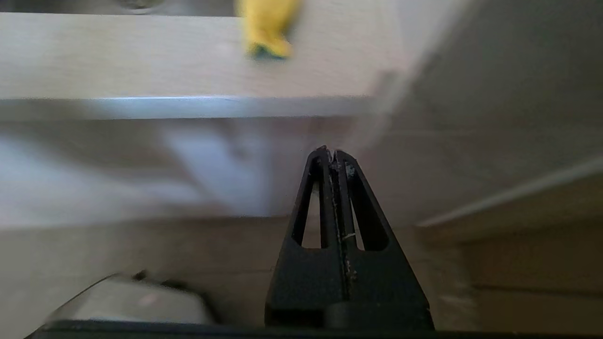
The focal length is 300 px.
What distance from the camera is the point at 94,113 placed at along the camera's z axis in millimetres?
300

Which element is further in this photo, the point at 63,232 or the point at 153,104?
the point at 63,232

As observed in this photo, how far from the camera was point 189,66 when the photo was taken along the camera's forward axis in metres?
0.304

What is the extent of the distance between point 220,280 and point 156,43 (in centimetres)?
87.0

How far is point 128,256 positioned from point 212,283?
29.8 cm

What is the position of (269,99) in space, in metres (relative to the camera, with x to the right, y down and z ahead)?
(-0.033, -0.071, 0.303)

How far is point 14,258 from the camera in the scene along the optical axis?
96.5cm

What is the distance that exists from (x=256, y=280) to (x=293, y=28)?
88.5 cm

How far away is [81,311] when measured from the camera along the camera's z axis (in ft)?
2.391

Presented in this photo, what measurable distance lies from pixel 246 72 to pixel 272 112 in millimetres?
48

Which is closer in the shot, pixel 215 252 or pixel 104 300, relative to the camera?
pixel 104 300

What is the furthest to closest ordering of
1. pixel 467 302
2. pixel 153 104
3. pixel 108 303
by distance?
pixel 467 302 > pixel 108 303 > pixel 153 104

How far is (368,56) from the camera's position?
32.0cm

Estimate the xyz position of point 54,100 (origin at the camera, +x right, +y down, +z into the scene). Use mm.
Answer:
(-228, -64, 277)

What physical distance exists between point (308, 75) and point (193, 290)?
2.979ft

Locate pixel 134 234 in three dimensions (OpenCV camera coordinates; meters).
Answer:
(-0.583, 0.222, 1.046)

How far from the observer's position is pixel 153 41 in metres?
0.307

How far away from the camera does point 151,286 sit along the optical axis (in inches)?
31.35

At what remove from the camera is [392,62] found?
31.1cm

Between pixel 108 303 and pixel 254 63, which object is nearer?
pixel 254 63

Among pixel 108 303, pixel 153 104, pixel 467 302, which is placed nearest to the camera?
pixel 153 104

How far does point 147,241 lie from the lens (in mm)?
1039

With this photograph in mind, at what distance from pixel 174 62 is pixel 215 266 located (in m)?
0.859
